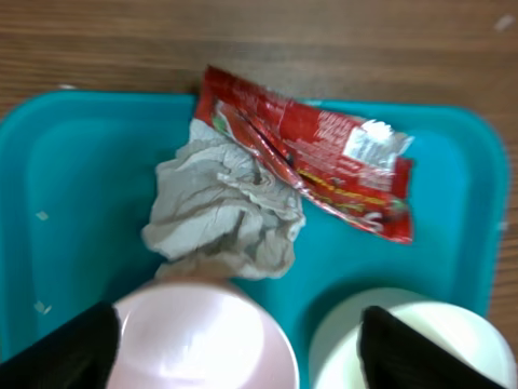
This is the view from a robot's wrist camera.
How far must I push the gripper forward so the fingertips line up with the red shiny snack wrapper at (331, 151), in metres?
0.121m.
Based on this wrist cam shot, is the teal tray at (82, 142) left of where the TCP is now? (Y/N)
Y
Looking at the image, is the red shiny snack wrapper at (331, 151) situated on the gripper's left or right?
Looks like right.
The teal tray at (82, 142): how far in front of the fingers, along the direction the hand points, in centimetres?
Approx. 12.3cm.
